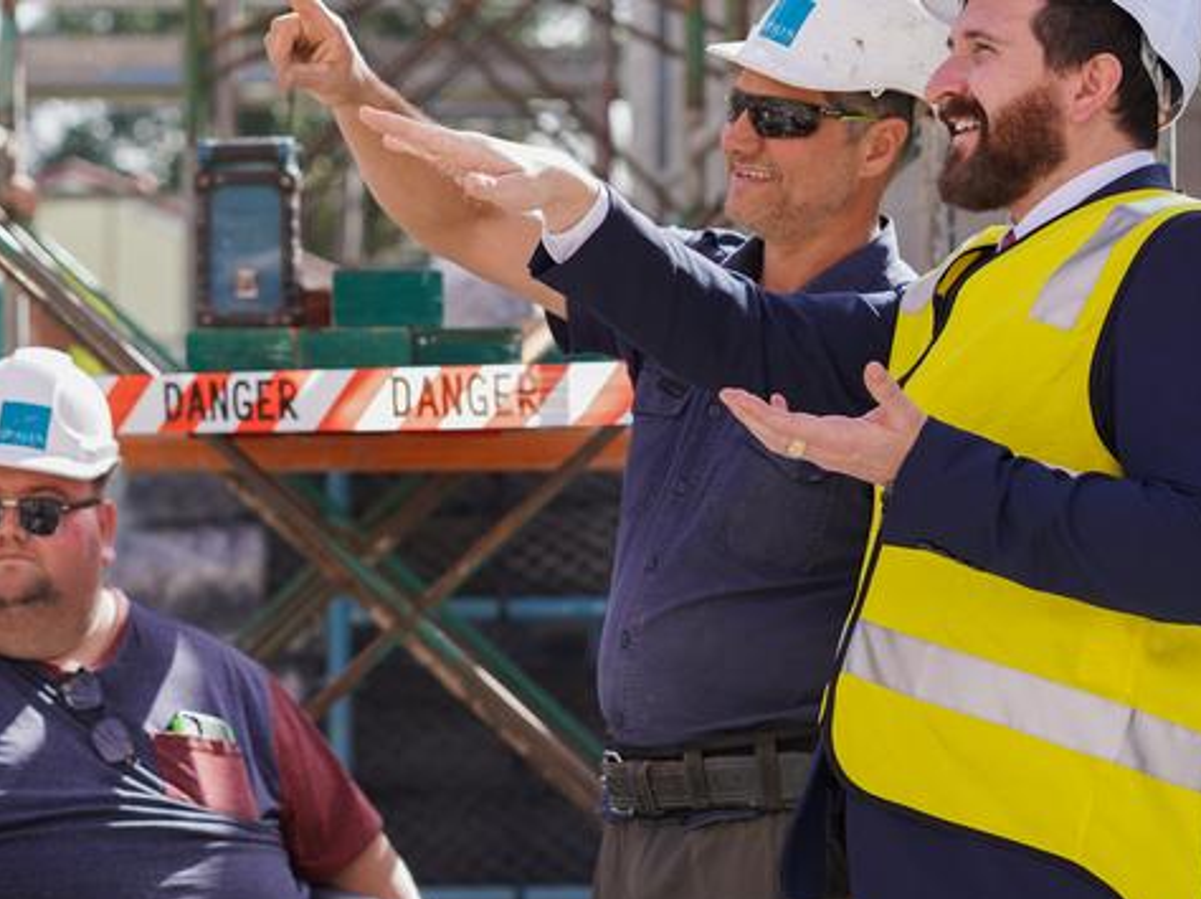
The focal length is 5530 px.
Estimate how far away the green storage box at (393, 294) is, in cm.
1110.9
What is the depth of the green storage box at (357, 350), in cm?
1097.7
